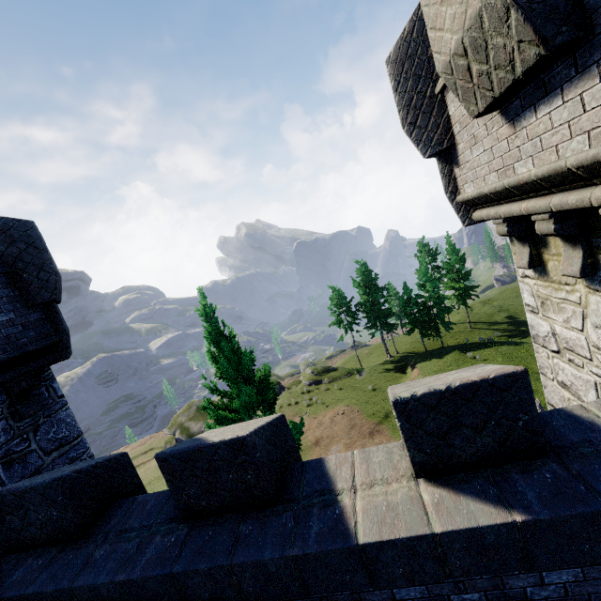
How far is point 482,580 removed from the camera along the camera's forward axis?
2.75 meters

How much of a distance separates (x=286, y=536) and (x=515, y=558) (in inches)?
83.3

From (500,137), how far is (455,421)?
3.35m

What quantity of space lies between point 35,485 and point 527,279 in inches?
311

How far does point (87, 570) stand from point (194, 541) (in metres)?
1.42

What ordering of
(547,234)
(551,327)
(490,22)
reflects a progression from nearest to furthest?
1. (490,22)
2. (547,234)
3. (551,327)

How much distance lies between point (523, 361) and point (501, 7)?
30008 mm

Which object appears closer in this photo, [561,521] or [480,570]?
[561,521]

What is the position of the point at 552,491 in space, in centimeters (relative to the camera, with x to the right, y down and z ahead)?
(228, 173, 271)

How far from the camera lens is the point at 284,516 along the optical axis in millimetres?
3432

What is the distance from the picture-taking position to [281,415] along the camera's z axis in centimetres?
462

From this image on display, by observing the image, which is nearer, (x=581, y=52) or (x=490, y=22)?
(x=581, y=52)

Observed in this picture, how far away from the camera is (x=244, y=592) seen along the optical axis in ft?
10.4

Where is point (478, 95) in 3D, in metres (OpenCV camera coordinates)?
(1.89, -2.18, 3.20)

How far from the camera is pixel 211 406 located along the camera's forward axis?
10.2 meters

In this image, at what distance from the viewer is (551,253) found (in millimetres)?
4102

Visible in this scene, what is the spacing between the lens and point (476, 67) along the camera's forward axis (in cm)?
295

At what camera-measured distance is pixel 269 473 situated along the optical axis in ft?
12.0

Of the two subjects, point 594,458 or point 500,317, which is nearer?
point 594,458

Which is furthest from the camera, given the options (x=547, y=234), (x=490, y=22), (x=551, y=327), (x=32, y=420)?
(x=32, y=420)

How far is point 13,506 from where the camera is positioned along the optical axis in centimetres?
425

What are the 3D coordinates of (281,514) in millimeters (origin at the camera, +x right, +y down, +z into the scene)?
(-223, 2477, 3484)

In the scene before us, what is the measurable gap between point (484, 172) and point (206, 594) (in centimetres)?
621
